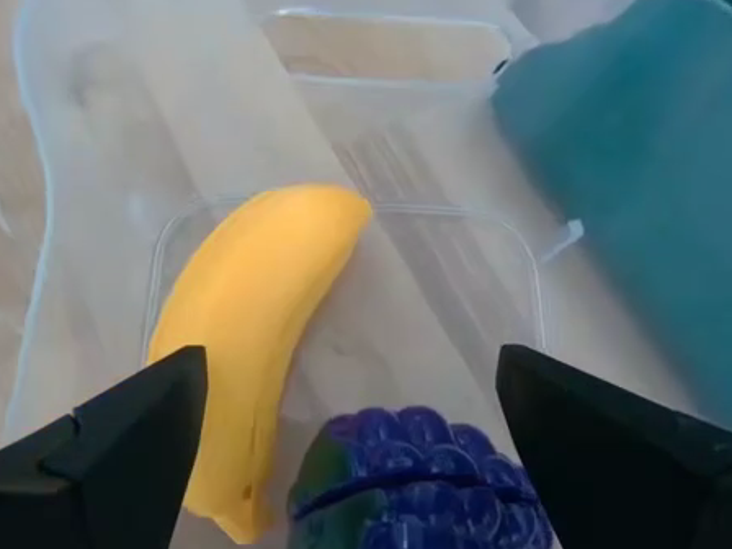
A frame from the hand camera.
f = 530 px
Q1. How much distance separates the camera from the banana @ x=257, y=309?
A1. 0.122 meters.

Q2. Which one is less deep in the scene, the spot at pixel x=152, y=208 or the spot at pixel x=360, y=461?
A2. The spot at pixel x=360, y=461.

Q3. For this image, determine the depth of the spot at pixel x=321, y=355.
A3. 0.155 meters.

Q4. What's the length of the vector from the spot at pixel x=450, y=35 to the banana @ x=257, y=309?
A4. 0.140 meters.

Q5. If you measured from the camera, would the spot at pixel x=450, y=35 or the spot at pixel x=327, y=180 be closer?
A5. The spot at pixel x=327, y=180.

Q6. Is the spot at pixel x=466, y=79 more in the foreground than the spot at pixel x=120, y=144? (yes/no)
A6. No.

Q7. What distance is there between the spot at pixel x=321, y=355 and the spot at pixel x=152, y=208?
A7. 0.071 meters.

